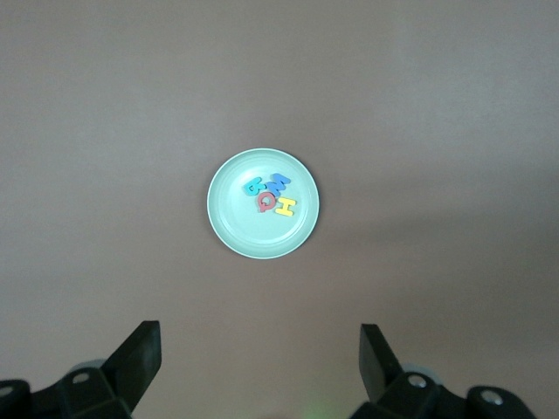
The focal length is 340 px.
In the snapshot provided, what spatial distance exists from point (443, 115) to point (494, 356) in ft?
1.641

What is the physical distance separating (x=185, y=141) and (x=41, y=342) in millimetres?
494

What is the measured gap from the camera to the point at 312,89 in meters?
0.597

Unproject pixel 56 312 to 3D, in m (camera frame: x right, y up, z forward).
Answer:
(-0.441, -0.193, 0.655)

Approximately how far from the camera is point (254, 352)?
0.678 metres

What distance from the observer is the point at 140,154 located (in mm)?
609

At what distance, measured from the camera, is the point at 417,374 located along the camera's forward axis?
10.9 centimetres

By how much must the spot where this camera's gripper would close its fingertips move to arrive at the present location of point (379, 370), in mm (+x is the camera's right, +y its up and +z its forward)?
(45, 7, -45)

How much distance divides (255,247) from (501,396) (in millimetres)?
546

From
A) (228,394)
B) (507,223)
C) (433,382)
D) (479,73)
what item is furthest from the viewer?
(228,394)

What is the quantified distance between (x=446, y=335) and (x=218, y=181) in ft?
1.789

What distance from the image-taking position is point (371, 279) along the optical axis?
0.657 m

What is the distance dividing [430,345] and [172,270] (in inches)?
21.08

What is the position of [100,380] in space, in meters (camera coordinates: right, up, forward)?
(-0.056, -0.052, 0.104)

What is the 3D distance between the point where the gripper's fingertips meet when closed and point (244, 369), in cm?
58.2

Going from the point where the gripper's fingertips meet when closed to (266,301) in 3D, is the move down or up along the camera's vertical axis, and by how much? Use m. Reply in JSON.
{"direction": "down", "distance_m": 0.110}

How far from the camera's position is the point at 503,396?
95mm

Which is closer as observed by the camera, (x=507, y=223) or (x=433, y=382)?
(x=433, y=382)

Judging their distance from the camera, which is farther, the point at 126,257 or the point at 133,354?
the point at 126,257

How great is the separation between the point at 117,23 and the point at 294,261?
1.713ft

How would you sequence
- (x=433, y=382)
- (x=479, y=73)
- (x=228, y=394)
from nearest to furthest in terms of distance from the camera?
(x=433, y=382), (x=479, y=73), (x=228, y=394)

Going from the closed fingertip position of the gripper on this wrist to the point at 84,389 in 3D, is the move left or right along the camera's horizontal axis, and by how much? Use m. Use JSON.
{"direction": "left", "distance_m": 0.048}

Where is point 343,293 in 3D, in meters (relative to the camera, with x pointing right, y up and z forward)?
(0.120, -0.157, 0.661)

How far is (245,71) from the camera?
59.0cm

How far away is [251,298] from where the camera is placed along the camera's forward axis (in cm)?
65.9

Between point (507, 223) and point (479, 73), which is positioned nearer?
point (479, 73)

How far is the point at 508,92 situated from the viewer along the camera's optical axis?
1.982ft
